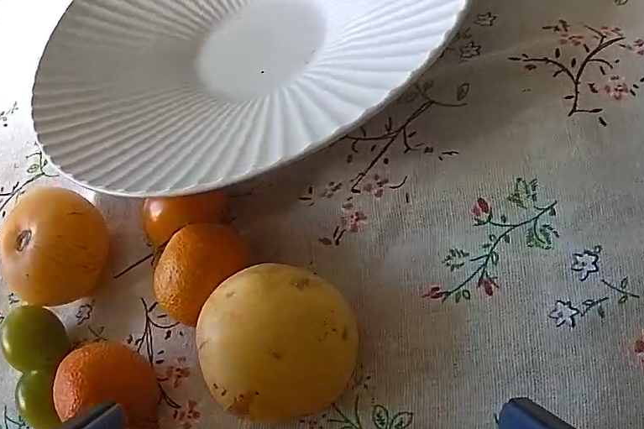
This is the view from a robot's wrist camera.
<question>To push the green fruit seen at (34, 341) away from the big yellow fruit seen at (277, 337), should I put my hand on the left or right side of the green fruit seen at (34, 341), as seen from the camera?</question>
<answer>right</answer>
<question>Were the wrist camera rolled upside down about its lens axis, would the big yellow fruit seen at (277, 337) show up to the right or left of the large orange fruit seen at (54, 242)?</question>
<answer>left</answer>
